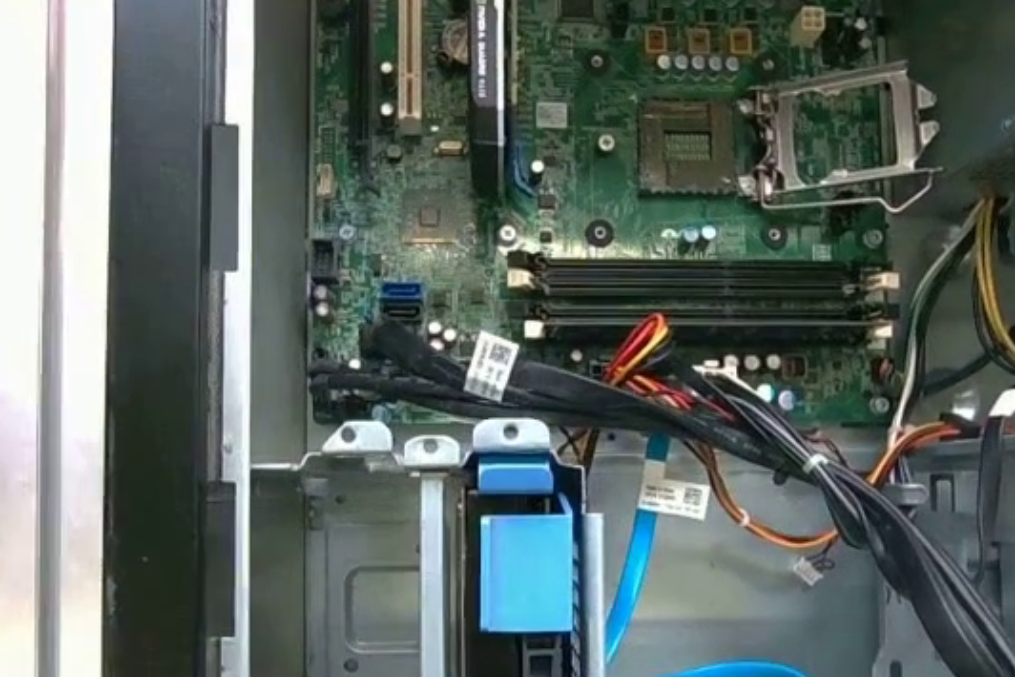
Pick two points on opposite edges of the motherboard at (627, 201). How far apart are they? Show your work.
True size ≈ 23.0 cm
Edge pixels: (311, 201), (872, 201)
Size in the image = 872 - 311 = 561 px
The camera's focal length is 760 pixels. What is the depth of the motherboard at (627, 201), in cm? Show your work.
Distance = focal length · true size / size in the image = 760 · 23.0 / 561 = 31.2 cm
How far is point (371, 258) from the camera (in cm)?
31.2
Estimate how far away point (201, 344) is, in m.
0.153
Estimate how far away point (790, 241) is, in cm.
32.2
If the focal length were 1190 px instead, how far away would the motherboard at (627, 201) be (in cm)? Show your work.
Distance = focal length · true size / size in the image = 1190 · 23.0 / 561 = 48.8 cm
